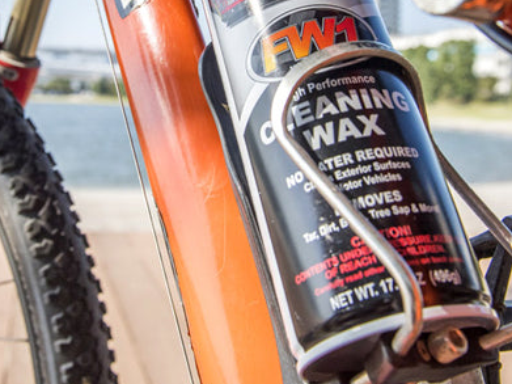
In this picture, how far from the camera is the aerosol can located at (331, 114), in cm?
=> 43.0
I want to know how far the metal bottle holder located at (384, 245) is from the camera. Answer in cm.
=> 39.2
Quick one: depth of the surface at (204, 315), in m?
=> 0.511
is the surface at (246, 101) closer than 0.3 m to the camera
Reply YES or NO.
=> NO
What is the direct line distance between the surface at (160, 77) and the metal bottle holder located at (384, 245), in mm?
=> 206
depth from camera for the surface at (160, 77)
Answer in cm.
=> 55.3
